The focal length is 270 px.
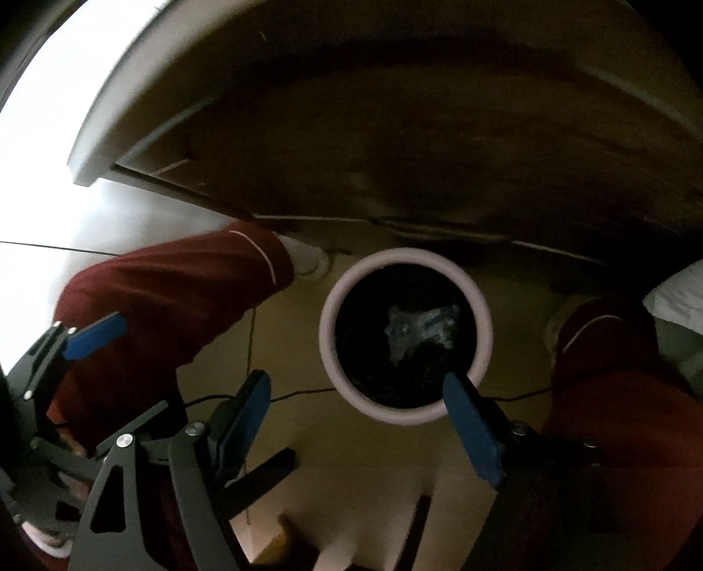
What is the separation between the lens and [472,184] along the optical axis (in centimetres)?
10.6

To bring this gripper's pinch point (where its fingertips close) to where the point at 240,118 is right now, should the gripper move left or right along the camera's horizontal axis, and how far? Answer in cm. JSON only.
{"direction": "left", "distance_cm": 4.0}

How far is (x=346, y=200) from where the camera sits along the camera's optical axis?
0.18 metres

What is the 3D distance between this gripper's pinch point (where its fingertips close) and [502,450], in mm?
81

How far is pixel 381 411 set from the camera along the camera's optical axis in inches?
10.43

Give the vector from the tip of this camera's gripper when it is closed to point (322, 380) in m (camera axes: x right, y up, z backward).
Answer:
(-0.070, -0.131, -0.432)

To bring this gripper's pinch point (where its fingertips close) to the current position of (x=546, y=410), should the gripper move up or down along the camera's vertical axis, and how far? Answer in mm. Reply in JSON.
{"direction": "down", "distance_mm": 166}

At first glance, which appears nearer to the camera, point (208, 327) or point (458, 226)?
point (458, 226)

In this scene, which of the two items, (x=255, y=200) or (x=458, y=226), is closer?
(x=458, y=226)

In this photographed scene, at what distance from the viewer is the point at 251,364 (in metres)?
0.63

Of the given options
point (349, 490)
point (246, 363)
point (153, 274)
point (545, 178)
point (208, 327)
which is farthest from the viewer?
point (246, 363)

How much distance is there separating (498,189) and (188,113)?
0.13 meters

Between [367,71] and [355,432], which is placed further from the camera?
[355,432]

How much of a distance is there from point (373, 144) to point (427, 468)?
1.914 ft

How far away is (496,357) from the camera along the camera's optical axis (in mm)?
432

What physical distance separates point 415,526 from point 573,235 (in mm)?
569

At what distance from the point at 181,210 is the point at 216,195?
0.28 meters

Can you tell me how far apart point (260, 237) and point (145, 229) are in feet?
0.68

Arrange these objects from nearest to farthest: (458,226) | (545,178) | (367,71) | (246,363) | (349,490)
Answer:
(367,71) < (545,178) < (458,226) < (349,490) < (246,363)

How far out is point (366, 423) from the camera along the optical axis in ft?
1.72

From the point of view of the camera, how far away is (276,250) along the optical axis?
0.43 metres

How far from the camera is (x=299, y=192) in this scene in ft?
0.56

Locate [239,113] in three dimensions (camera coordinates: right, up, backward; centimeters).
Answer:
(-3.8, 6.3, -6.8)

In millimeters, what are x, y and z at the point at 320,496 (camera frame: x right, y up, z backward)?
(-88, -504, -566)

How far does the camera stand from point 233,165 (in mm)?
126

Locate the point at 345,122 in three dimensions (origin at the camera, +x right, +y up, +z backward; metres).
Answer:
(-0.003, 0.058, -0.074)

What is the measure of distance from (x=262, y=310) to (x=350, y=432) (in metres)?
0.35
